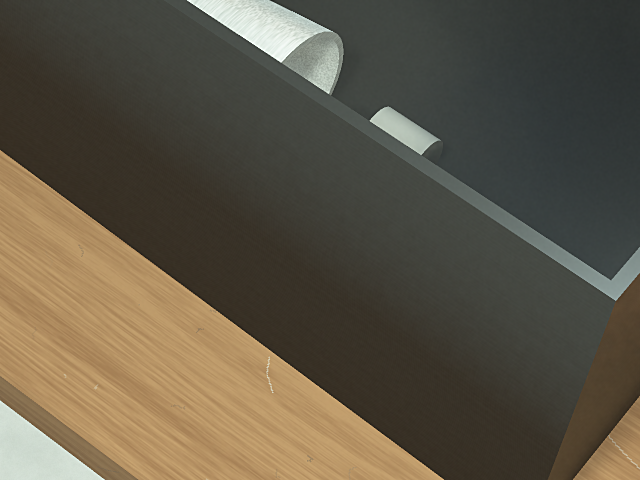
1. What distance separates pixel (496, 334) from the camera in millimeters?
492 mm
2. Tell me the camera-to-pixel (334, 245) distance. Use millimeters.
524 mm
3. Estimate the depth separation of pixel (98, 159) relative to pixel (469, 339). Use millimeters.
101 mm
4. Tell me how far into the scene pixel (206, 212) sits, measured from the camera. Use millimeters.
573 mm
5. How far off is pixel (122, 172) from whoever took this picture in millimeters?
599 mm
